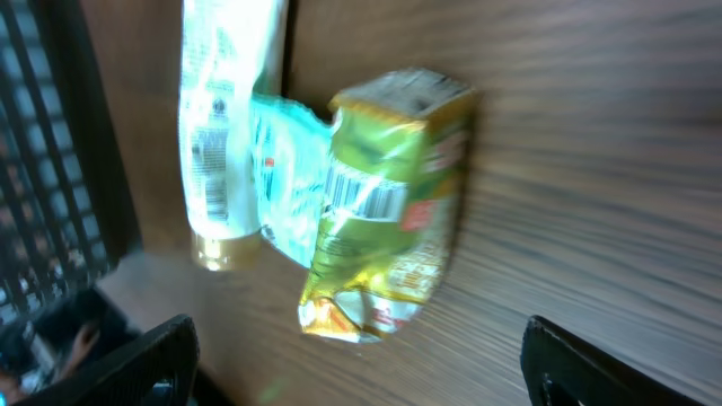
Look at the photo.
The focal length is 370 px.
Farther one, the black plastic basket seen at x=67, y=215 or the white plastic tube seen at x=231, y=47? the black plastic basket
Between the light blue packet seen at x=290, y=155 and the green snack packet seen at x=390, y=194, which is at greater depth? the light blue packet
